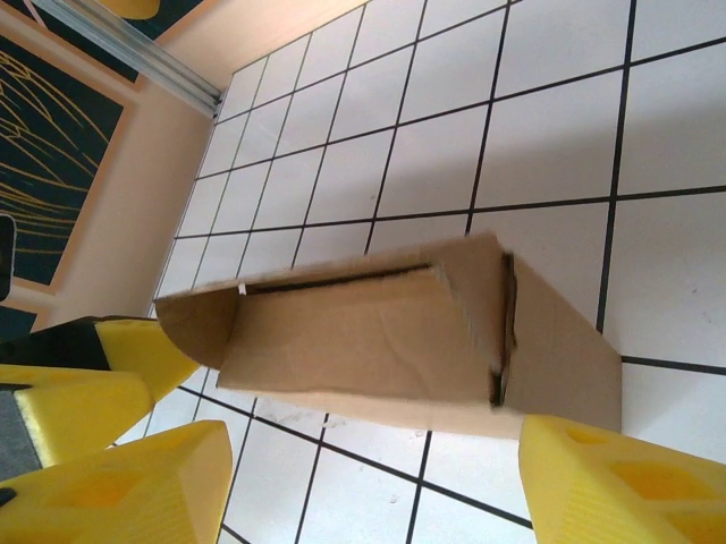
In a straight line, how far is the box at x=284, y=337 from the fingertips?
10 cm
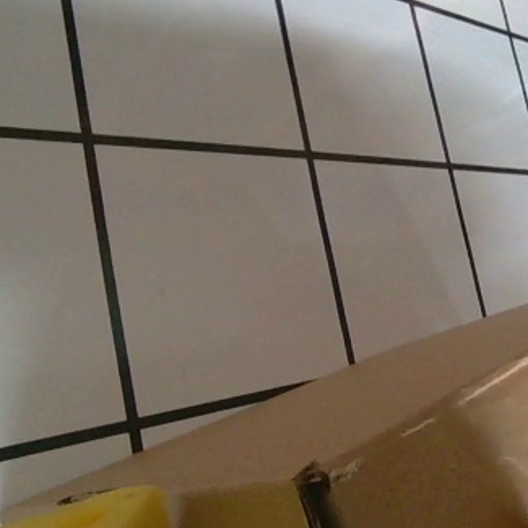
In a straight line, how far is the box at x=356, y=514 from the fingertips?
2 cm
